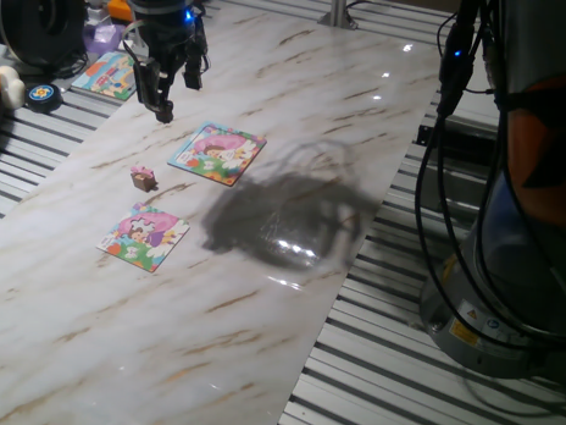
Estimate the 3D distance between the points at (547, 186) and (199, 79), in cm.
52.1
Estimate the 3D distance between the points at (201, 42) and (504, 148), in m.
0.465
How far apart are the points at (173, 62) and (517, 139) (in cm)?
44.6
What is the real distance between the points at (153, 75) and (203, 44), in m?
0.128
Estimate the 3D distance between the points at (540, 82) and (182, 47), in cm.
46.5
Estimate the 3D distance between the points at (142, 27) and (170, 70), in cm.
6.6
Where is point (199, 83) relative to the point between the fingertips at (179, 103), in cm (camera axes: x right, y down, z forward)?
2.8, -3.2, 1.4
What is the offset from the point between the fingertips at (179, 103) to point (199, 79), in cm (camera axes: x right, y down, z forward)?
2.8, -3.7, 1.0
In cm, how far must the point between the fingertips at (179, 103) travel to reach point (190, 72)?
5.0
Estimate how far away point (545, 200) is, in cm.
49.6
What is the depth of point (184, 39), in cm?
72.5
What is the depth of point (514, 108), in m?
0.493
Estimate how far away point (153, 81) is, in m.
0.729
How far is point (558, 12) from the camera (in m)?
0.438
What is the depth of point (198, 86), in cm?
85.2
